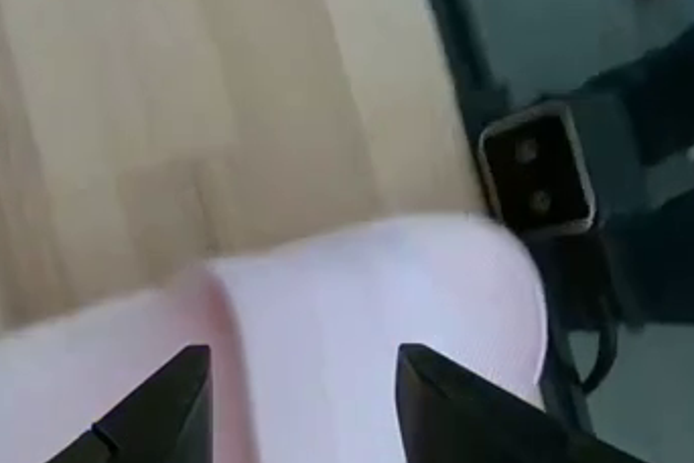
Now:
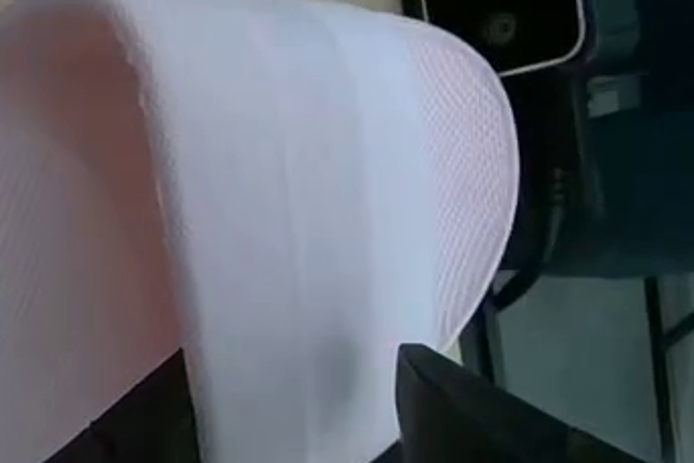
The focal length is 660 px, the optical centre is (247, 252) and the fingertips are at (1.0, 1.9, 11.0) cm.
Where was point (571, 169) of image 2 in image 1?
[610, 296]
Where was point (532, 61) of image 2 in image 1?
[566, 221]
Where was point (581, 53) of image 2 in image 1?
[594, 224]
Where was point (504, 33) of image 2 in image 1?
[543, 204]
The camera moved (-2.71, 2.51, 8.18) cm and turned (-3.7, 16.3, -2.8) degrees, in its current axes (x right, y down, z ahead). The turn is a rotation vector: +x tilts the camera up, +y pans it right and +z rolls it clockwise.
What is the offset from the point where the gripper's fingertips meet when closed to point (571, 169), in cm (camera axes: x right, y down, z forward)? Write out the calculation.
Match in image 1: (610, 296)
Lens distortion: small
Corrected for the turn = (610, 296) rotated by (3.7, -16.3, 2.8) degrees = (392, 262)
Disparity in x = 392 − 571 = -179 px
Pixels from centre = 392 − 247 = 145 px
Depth = (focal length × move right − pixels from centre × move ahead) / disparity = (660 × (-2.71) − 145 × 8.18) / (-179) = (-1788.6 − 1186.1) / (-179) = -2974.7 / (-179) = 16.6 cm
Right of the camera = (x − centre x) × depth / focal length = (571 − 247) × 16.6 / 660 = 8.1 cm
Down from the camera = (y − centre y) × depth / focal length = (169 − 252) × 16.6 / 660 = -2.1 cm
Offset = (right, down, depth) − fingertips = (8.1, -2.1, 16.6) − (1.0, 1.9, 11.0) = (7.1, -4.0, 5.6) cm
Would closing now pinch that exact spot? no
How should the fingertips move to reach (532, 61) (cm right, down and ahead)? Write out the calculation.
Match in image 1: (566, 221)
Lens distortion: small
Corrected for the turn = (566, 221) rotated by (3.7, -16.3, 2.8) degrees = (360, 192)
Disparity in x = 360 − 532 = -172 px
Pixels from centre = 360 − 247 = 113 px
Depth = (focal length × move right − pixels from centre × move ahead) / disparity = (660 × (-2.71) − 113 × 8.18) / (-172) = (-1788.6 − 924.34) / (-172) = -2712.94 / (-172) = 15.8 cm
Right of the camera = (x − centre x) × depth / focal length = (532 − 247) × 15.8 / 660 = 6.8 cm
Down from the camera = (y − centre y) × depth / focal length = (61 − 252) × 15.8 / 660 = -4.6 cm
Offset = (right, down, depth) − fingertips = (6.8, -4.6, 15.8) − (1.0, 1.9, 11.0) = (5.8, -6.5, 4.8) cm
Would closing now pinch that exact spot? no
